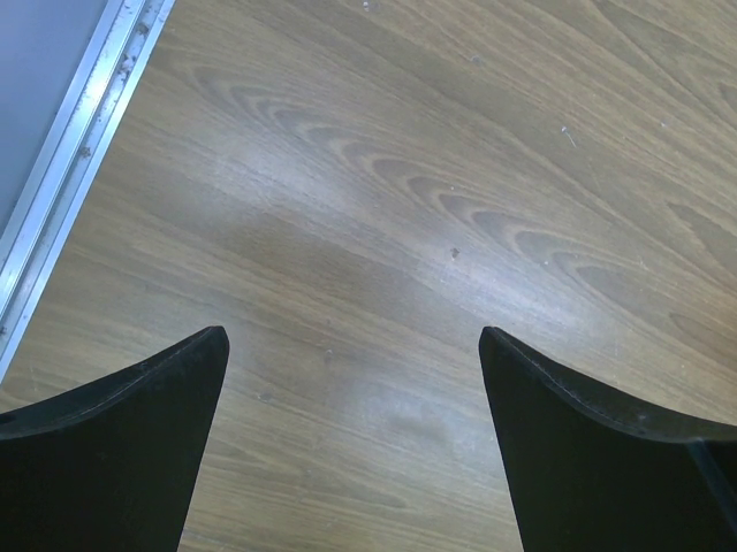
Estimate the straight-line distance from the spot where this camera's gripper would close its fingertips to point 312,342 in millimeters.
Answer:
155

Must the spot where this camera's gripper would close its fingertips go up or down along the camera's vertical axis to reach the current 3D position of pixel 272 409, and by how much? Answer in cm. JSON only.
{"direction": "down", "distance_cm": 6.7}

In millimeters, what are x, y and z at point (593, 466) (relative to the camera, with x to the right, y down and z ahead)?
(37, 31, 75)

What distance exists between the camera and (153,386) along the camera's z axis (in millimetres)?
101

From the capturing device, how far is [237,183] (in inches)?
10.83

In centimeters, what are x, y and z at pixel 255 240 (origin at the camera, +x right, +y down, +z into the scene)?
(-7.3, -2.5, 28.2)

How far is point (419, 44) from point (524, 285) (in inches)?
7.01

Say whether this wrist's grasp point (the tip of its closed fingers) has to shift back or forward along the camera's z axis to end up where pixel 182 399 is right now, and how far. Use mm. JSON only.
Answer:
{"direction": "back", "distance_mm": 33}

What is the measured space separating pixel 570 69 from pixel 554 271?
0.14 metres

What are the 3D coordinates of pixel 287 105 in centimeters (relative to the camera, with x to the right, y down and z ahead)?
(-5.1, -10.8, 27.4)

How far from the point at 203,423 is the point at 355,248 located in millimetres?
181

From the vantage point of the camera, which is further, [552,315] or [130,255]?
[552,315]

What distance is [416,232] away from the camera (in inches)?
11.91

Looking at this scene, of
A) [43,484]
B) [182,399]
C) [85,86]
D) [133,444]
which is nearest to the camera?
[43,484]

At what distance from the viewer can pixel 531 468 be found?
104 millimetres

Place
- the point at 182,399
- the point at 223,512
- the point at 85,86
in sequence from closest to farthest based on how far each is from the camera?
the point at 182,399
the point at 85,86
the point at 223,512

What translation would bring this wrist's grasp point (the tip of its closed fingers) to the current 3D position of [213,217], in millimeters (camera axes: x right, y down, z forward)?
(-90, -58, 126)

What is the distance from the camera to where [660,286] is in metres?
0.35

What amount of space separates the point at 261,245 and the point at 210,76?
0.10 metres

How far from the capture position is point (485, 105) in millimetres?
299

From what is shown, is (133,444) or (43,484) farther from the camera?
(133,444)

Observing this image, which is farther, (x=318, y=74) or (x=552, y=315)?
(x=552, y=315)

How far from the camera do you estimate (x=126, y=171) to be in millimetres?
262

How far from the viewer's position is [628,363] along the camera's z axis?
35.3 centimetres

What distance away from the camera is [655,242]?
0.34 meters

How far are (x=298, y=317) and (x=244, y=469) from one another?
110 millimetres
